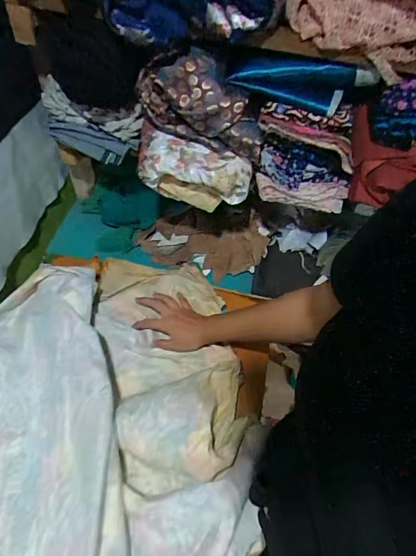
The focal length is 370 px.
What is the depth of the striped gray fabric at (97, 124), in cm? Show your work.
Edge pixels: (41, 100), (140, 133)
True size ≈ 20.7 cm
Size in the image = √((140 − 41)² + (133 − 100)²) = 104 px
Distance from the camera = focal length × true size / size in the image = 370 × 20.7 / 104 = 73.6 cm
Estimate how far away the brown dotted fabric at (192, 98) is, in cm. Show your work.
Edge pixels: (136, 87), (262, 133)
True size ≈ 22.4 cm
Size in the image = √((262 − 136)² + (133 − 87)²) = 134 px
Distance from the camera = focal length × true size / size in the image = 370 × 22.4 / 134 = 61.9 cm
